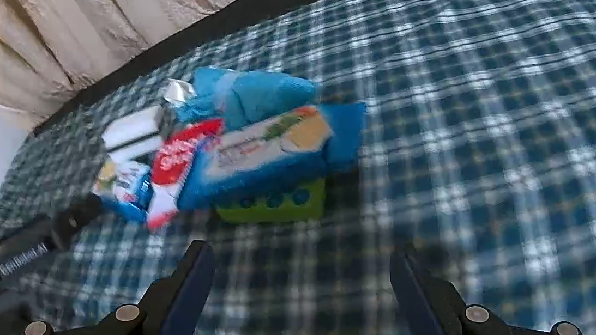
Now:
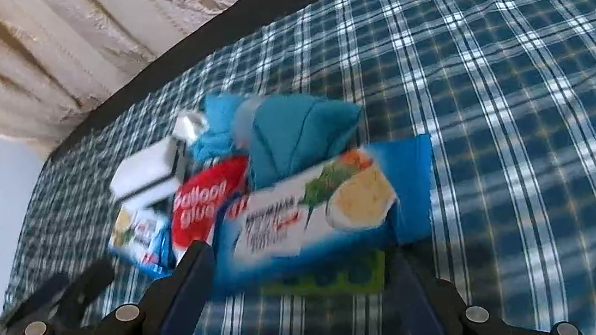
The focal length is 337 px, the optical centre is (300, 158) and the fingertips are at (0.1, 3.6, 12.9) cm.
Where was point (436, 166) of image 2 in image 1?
[371, 129]
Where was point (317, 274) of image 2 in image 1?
[269, 197]
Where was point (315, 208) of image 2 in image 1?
[271, 141]
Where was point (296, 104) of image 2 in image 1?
[268, 77]
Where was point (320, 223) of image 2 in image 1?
[274, 149]
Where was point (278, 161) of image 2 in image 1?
[248, 113]
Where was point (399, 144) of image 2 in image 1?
[341, 106]
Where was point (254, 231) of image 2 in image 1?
[224, 157]
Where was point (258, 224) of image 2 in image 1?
[227, 152]
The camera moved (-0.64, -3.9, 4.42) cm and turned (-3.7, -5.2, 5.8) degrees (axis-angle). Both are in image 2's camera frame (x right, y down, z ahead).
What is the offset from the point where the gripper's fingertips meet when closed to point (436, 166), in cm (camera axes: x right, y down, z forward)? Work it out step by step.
In image 1: (371, 129)
Lens distortion: small
Without the rotation = (371, 129) rotated by (3.7, 5.2, -5.8) degrees = (400, 97)
Parallax in y = 97 - 166 = -69 px
Pixels from centre = 97 - 158 = -61 px
Depth = (focal length * move down - pixels from centre * move ahead) / parallax = (337 * (-3.9) - (-61) * 4.42) / (-69) = (-1314.3 - (-269.62)) / (-69) = -1044.68 / (-69) = 15.1 cm
Right of the camera: about 6.4 cm
Down from the camera: about 0.4 cm
Offset = (right, down, depth) - fingertips = (6.4, 0.4, 15.1) - (0.1, 3.6, 12.9) = (6.3, -3.2, 2.2) cm
Between the fingers? no
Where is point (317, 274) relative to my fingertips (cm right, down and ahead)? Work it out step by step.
In image 1: (269, 197)
Lens distortion: small
Without the rotation = (269, 197) rotated by (3.7, 5.2, -5.8) degrees = (303, 176)
Parallax in y = 176 - 274 = -98 px
Pixels from centre = 176 - 158 = 18 px
Depth = (focal length * move down - pixels from centre * move ahead) / parallax = (337 * (-3.9) - 18 * 4.42) / (-98) = (-1314.3 - 79.56) / (-98) = -1393.86 / (-98) = 14.2 cm
Right of the camera: about 0.8 cm
Down from the camera: about 5.1 cm
Offset = (right, down, depth) - fingertips = (0.8, 5.1, 14.2) - (0.1, 3.6, 12.9) = (0.7, 1.5, 1.3) cm
Between the fingers? maybe
